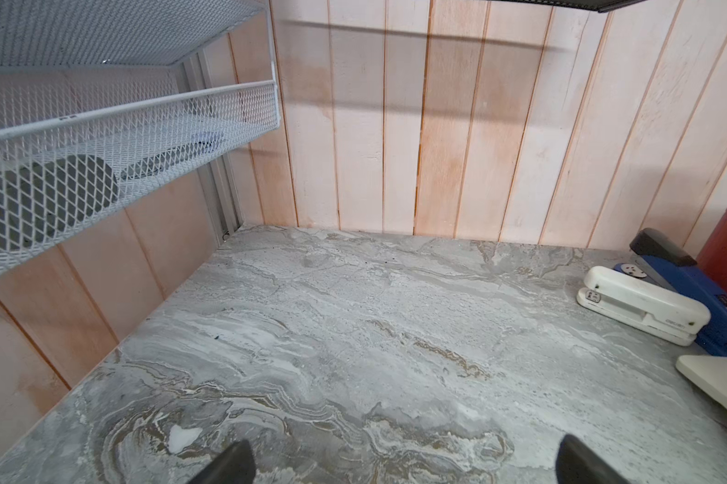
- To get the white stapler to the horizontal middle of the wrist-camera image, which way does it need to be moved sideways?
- left
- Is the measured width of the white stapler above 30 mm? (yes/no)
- yes
